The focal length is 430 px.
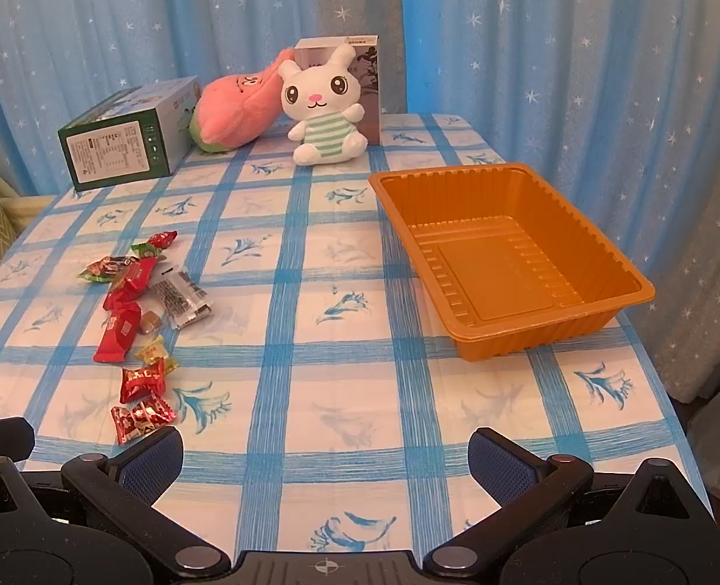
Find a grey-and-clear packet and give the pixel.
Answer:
(180, 296)

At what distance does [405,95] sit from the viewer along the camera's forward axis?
0.881 m

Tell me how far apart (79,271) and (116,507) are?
21.30 inches

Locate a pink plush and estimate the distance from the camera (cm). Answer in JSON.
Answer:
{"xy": [239, 111], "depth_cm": 68.5}

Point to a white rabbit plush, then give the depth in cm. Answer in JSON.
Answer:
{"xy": [324, 108], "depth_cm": 61.9}

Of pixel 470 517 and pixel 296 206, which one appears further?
pixel 296 206

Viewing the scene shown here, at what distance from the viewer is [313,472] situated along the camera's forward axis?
0.969 feet

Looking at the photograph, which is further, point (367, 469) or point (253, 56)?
point (253, 56)

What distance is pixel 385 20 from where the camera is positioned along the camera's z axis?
76.1 cm

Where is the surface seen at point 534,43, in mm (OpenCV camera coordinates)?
(361, -509, 741)

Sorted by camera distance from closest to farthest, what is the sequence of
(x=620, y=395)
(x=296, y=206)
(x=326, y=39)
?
(x=620, y=395), (x=296, y=206), (x=326, y=39)

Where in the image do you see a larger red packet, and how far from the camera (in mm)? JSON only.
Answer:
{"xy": [118, 331], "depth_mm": 373}

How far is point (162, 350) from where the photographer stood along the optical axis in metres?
0.372

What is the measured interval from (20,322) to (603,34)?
1.067 metres

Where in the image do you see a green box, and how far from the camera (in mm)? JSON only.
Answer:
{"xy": [122, 146], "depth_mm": 638}

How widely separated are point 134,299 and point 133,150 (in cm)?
34.5

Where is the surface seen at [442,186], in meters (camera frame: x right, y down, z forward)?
(0.101, -0.129, 0.520)

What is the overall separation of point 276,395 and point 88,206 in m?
0.530

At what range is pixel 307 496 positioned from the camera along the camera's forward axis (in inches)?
11.04

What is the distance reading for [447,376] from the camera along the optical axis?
35.9cm

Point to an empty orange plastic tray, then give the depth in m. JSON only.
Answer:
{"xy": [549, 325], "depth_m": 0.318}

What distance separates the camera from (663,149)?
807 mm

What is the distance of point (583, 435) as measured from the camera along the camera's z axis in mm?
307
